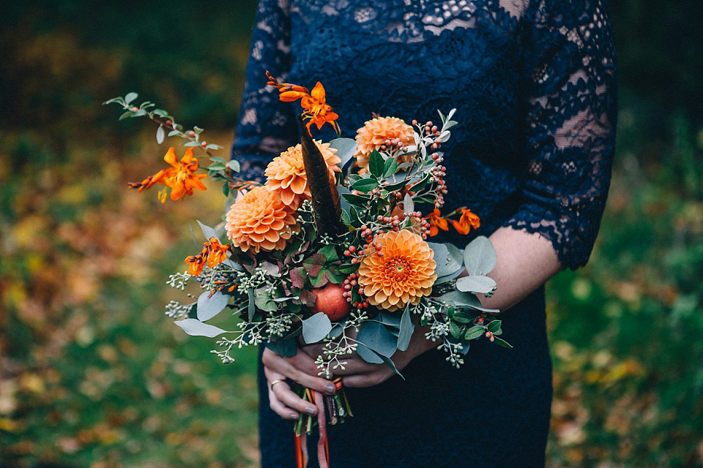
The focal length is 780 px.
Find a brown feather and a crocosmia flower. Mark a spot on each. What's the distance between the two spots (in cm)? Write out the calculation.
Brown feather: pixel (321, 187), depth ≈ 74.3 cm
Crocosmia flower: pixel (176, 175), depth ≈ 80.4 cm
Difference across the image ≈ 15.4 cm
Depth difference = 80.4 − 74.3 = 6.1 cm
Straight-line distance = √(difference across the image² + depth difference²) = √(15.4² + 6.1²) = 16.6 cm
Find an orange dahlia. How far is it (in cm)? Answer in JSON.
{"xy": [398, 270], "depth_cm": 77.2}
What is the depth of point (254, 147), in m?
1.044
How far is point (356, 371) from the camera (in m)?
0.849
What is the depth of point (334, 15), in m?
0.949
